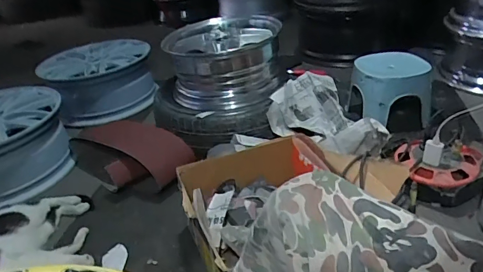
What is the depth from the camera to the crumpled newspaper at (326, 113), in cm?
127.4
